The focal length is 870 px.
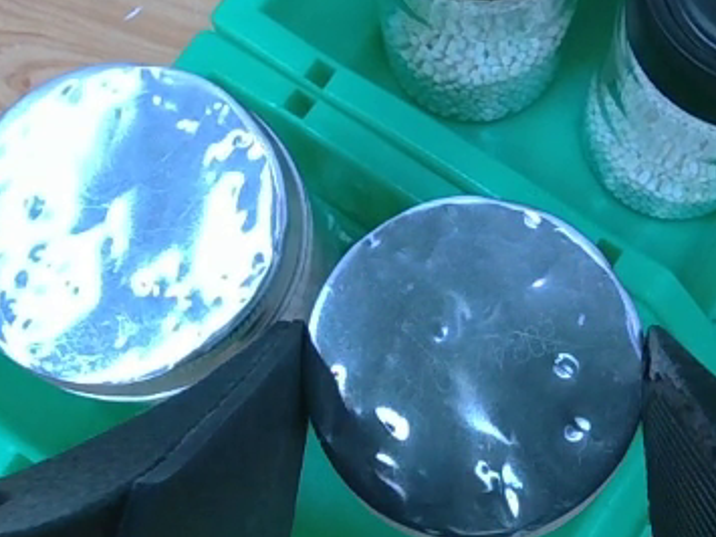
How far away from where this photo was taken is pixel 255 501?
0.383 feet

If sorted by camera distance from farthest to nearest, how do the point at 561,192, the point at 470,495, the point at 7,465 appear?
the point at 561,192, the point at 7,465, the point at 470,495

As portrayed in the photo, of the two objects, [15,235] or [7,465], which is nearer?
[15,235]

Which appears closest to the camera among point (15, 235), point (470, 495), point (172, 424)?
point (172, 424)

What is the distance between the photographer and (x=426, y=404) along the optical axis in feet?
0.434

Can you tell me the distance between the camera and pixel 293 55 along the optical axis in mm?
234

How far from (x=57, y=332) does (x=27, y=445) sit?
8.5 centimetres

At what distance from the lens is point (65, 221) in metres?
0.152

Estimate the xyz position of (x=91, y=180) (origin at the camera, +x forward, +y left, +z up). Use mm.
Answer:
(153, 43, 15)

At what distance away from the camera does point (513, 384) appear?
0.130m

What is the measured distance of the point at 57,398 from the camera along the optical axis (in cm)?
24.6

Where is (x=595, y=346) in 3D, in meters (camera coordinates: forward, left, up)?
(0.130, -0.037, -0.012)

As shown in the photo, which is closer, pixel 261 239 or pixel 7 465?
pixel 261 239

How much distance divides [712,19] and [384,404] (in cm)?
12.4

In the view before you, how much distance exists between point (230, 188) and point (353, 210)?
118mm

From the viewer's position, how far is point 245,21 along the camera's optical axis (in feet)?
0.782

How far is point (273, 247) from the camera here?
0.486 ft

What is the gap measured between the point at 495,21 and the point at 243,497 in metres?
0.164

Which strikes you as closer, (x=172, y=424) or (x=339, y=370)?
(x=172, y=424)

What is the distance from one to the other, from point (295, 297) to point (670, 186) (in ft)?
0.489

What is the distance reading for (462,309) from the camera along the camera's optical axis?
134 millimetres

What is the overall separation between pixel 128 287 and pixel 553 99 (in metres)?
0.199

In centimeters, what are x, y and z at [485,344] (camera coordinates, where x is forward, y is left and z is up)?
(13.2, -2.0, -1.2)
